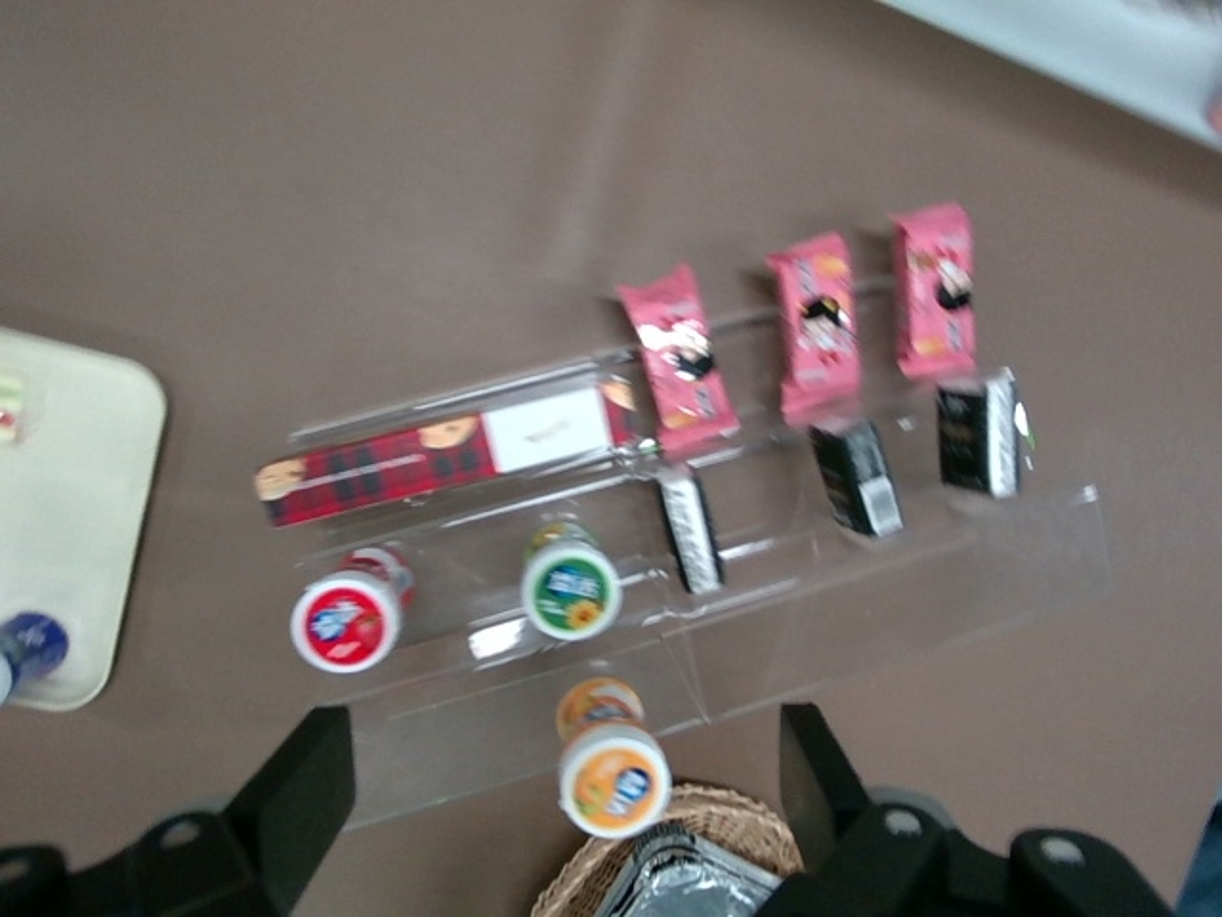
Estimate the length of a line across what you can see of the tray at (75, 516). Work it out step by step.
Real span ≈ 26.7 cm
Opposite edges: (84, 350), (84, 705)
Apparent span = 705 − 350 = 355 px
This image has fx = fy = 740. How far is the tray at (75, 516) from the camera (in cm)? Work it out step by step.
Distance from the camera = focal length × real span ÷ apparent span = 740 × 26.7 ÷ 355 = 55.7 cm
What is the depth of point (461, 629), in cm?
58.0
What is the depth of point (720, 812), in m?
0.59
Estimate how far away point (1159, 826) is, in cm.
68.8
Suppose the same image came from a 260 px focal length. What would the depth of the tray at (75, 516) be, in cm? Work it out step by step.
Distance from the camera = focal length × real span ÷ apparent span = 260 × 26.7 ÷ 355 = 19.6 cm
